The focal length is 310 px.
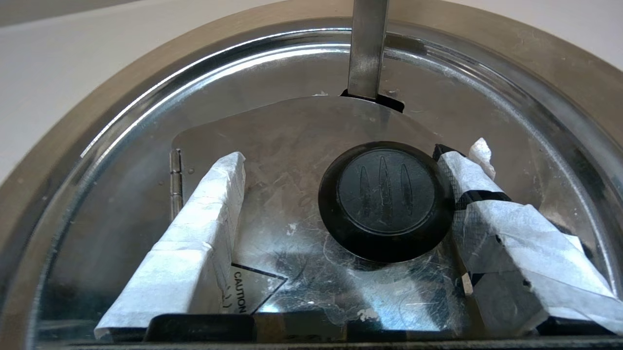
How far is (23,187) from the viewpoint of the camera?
151mm

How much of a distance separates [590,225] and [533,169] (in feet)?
0.086

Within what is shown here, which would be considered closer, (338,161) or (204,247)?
(204,247)

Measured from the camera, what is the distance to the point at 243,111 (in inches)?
6.13

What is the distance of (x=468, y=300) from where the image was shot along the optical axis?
98 millimetres

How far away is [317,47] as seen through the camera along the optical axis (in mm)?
174

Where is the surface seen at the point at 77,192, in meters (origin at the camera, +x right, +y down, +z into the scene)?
(-0.112, 0.008, 0.148)

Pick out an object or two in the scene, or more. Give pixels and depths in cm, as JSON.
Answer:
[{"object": "small black knob", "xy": [387, 200], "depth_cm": 9.9}]

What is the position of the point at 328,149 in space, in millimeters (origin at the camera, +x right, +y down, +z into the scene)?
(6, -12, 137)

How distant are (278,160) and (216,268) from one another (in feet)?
0.201

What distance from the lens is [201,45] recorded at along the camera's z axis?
7.18 inches

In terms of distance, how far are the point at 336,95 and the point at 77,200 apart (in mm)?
133

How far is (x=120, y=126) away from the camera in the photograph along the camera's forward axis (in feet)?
0.529

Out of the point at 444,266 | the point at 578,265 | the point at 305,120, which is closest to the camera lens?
the point at 578,265

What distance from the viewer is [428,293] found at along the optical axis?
10.1 centimetres

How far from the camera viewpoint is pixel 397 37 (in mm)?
161

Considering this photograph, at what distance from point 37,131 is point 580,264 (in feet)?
0.823

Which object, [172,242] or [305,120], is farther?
[305,120]
